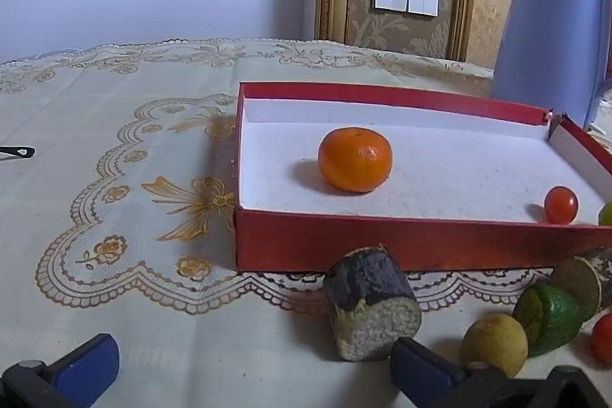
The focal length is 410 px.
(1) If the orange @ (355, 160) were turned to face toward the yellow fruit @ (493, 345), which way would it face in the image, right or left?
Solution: right
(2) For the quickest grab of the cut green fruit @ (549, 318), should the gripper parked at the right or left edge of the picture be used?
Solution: right
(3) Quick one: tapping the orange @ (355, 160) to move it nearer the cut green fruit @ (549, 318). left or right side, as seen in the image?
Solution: left
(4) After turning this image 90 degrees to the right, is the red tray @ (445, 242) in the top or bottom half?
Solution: bottom
